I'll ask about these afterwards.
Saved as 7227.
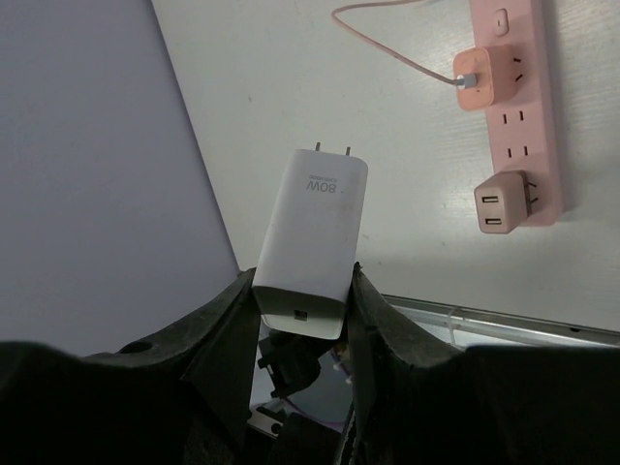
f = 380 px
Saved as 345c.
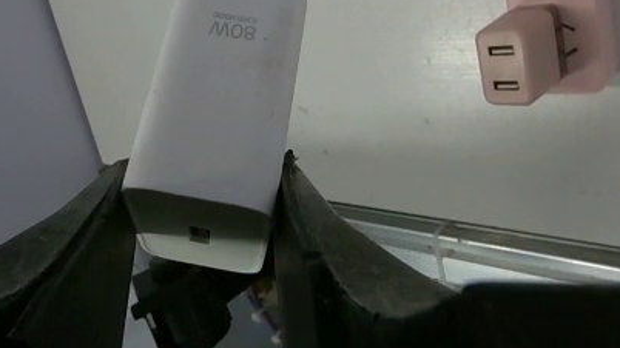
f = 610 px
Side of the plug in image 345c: right.
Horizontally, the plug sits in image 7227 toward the right.
